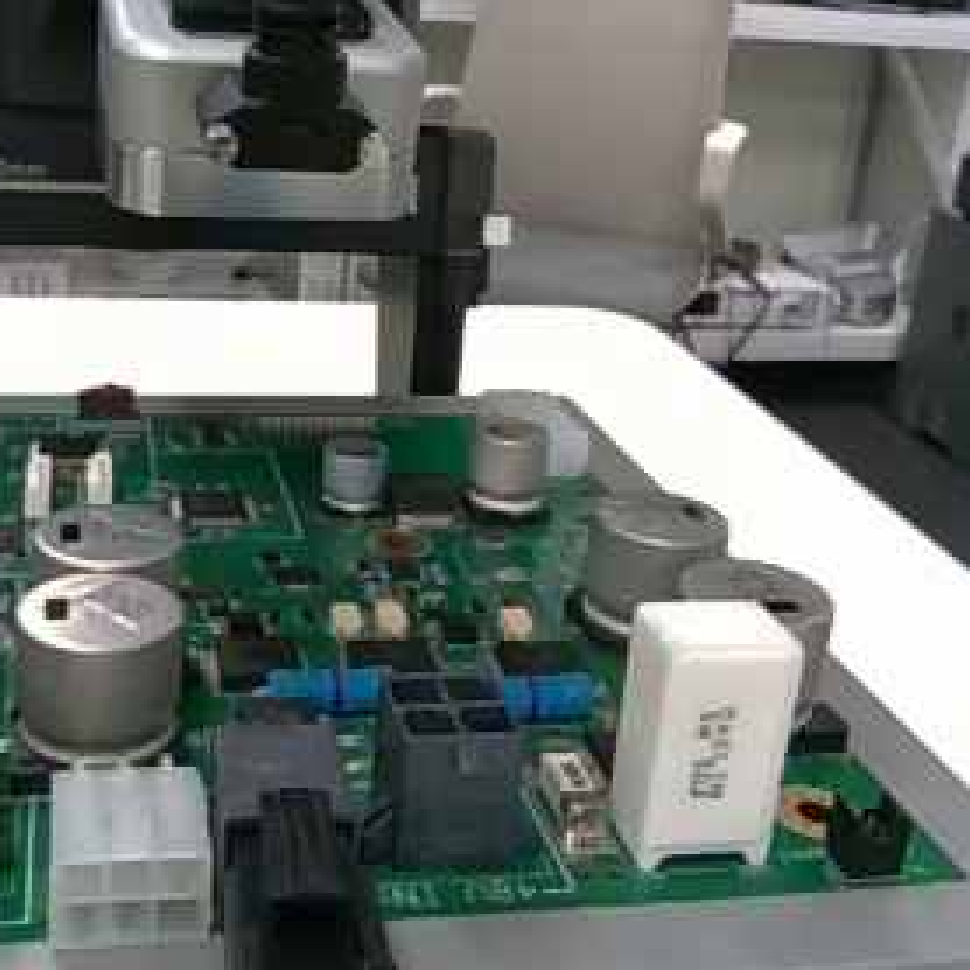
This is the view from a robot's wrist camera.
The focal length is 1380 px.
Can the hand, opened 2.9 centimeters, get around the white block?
yep
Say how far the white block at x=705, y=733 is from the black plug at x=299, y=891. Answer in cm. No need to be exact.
approximately 5 centimeters
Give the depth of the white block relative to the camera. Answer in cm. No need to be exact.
approximately 14 centimeters
